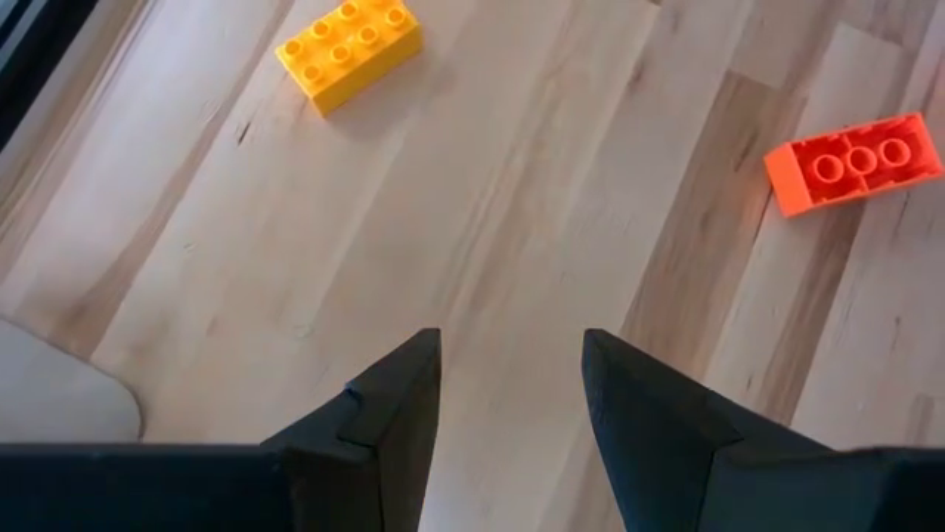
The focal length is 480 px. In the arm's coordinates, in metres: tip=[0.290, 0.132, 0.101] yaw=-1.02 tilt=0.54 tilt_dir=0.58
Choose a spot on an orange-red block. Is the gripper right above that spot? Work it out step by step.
Orange-red block: pixel (855, 160)
Going straight down, the gripper lands at: (504, 358)
Error right in the image ≈ 0.163 m
Error up in the image ≈ 0.089 m
Image right, in the arm's axes = (cos(yaw), sin(yaw)) = (cos(-1.02), sin(-1.02)) = (0.523, -0.852)
Image up, in the arm's axes = (-sin(yaw), cos(yaw)) = (0.852, 0.523)
Move = error right × image right + error up × image up = 0.163 × (0.523, -0.852) + 0.089 × (0.852, 0.523) = (0.161, -0.092) m
Target = tip + move = (0.290, 0.132) + (0.161, -0.092) = (0.451, 0.040) m
Distance to move = √(0.161² + (-0.092)²) = 0.185 m
Lined up (within 0.02 m)? 0.185 ≥ 0.02, so no
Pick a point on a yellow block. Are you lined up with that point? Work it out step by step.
Yellow block: pixel (350, 50)
Going straight down, the gripper lands at: (504, 358)
Error right in the image ≈ -0.072 m
Error up in the image ≈ 0.144 m
Image right, in the arm's axes = (cos(yaw), sin(yaw)) = (cos(-1.02), sin(-1.02)) = (0.523, -0.852)
Image up, in the arm's axes = (-sin(yaw), cos(yaw)) = (0.852, 0.523)
Move = error right × image right + error up × image up = -0.072 × (0.523, -0.852) + 0.144 × (0.852, 0.523) = (0.085, 0.137) m
Target = tip + move = (0.290, 0.132) + (0.085, 0.137) = (0.375, 0.269) m
Distance to move = √(0.085² + 0.137²) = 0.161 m
Lined up (within 0.02 m)? 0.161 ≥ 0.02, so no
